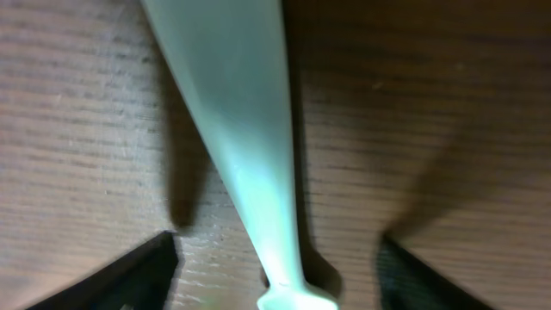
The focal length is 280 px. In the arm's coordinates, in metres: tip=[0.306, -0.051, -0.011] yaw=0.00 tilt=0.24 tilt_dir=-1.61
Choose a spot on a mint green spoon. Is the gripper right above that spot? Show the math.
Mint green spoon: pixel (220, 39)
Going straight down, the gripper lands at: (272, 256)
Gap right in the picture ≈ -0.010 m
Gap up in the picture ≈ 0.072 m
Picture right, in the arm's axes = (cos(yaw), sin(yaw)) = (cos(0.00), sin(0.00)) = (1.000, 0.000)
Picture up, in the arm's axes = (-sin(yaw), cos(yaw)) = (0.000, 1.000)
Move = gap right · picture right + gap up · picture up = -0.010 · (1.000, 0.000) + 0.072 · (0.000, 1.000) = (-0.010, 0.072) m
Target = tip + move = (0.306, -0.051) + (-0.010, 0.072) = (0.296, 0.021) m
Length of the move = √((-0.010)² + 0.072²) = 0.073 m
Lined up (within 0.02 m)? 0.073 ≥ 0.02, so no
